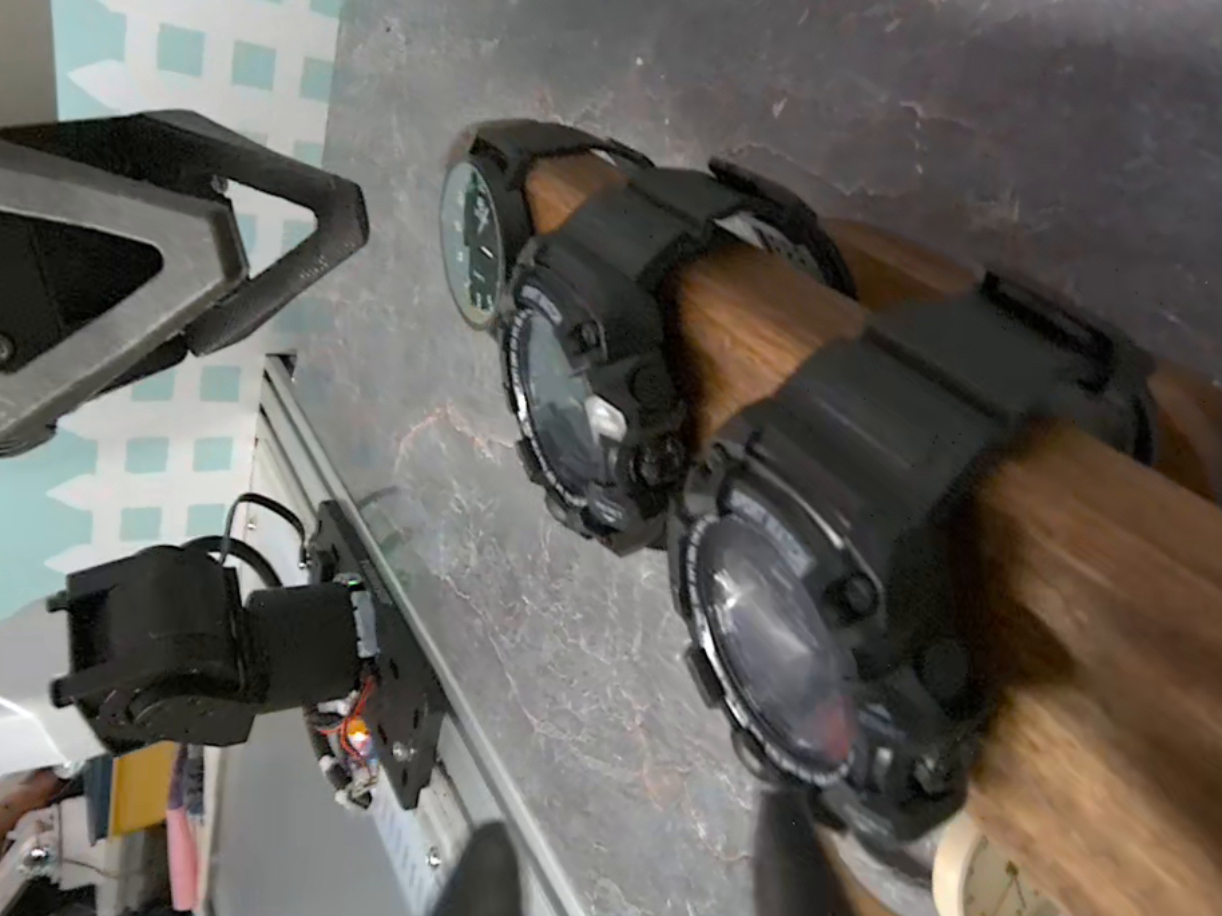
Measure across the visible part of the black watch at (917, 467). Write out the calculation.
Actual span ≈ 7.7 cm
Edges: (755, 769), (1017, 284)
Span in the image = √((1017 − 755)² + (769 − 284)²) = 551 px
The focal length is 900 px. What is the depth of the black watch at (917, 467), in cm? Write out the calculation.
Depth = focal length × actual span ÷ span in the image = 900 × 7.7 ÷ 551 = 12.6 cm
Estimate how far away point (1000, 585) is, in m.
0.112
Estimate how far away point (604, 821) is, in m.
0.333
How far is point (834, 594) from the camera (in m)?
0.112
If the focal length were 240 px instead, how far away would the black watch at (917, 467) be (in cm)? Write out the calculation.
Depth = focal length × actual span ÷ span in the image = 240 × 7.7 ÷ 551 = 3.4 cm
